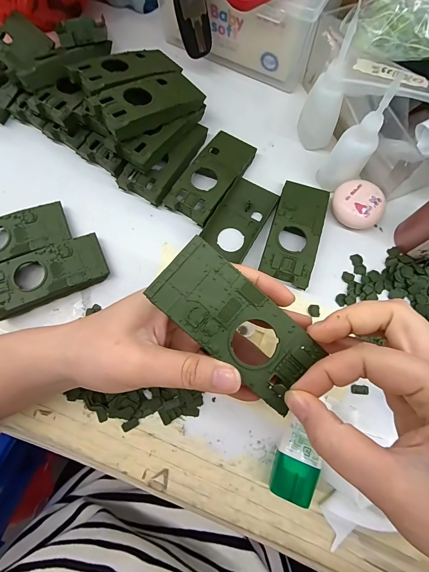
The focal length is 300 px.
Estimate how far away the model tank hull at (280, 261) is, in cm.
29.1
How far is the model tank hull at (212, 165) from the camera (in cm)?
30.7
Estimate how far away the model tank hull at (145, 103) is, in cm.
29.3
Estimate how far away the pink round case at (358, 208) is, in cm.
29.7
